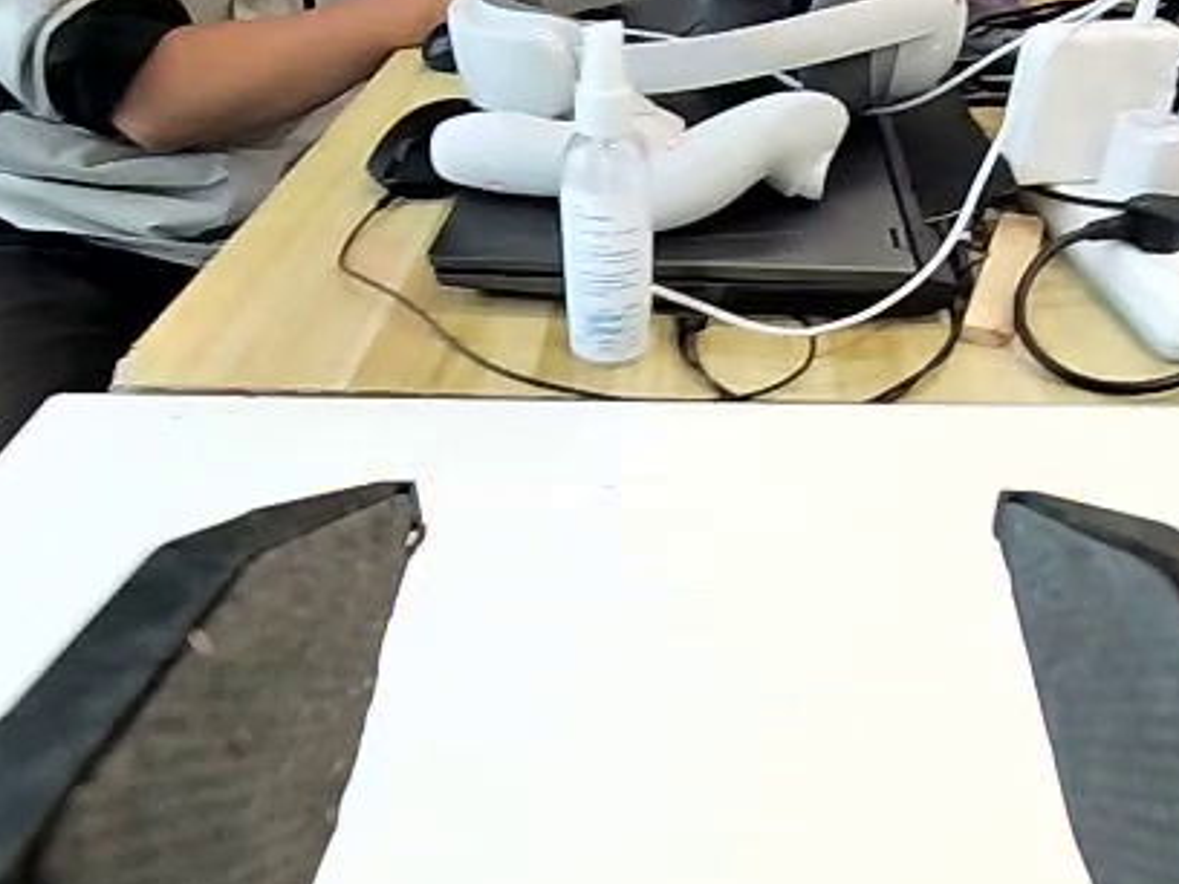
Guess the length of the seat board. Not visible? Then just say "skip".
skip
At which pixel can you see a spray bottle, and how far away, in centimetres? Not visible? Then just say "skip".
(608, 203), 36.1 cm
